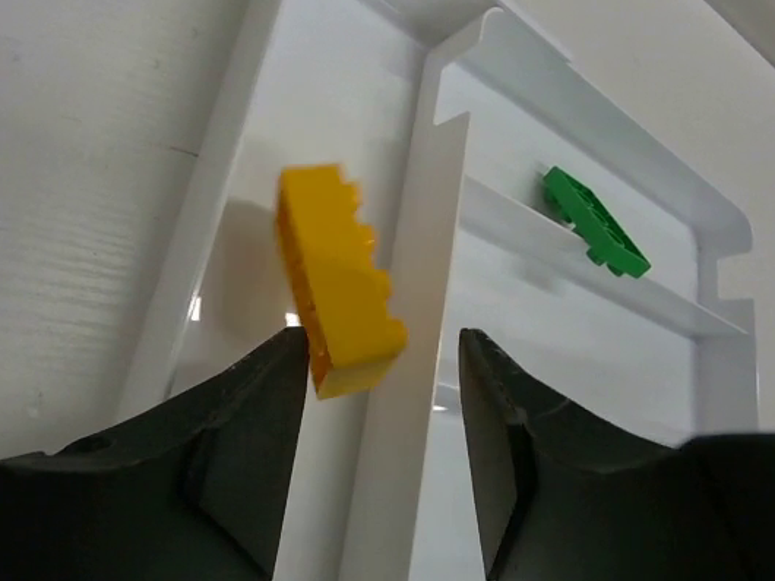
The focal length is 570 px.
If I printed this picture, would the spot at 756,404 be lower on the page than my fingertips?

Yes.

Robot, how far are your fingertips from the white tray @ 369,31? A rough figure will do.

~15 cm.

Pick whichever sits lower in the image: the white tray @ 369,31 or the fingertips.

The fingertips.

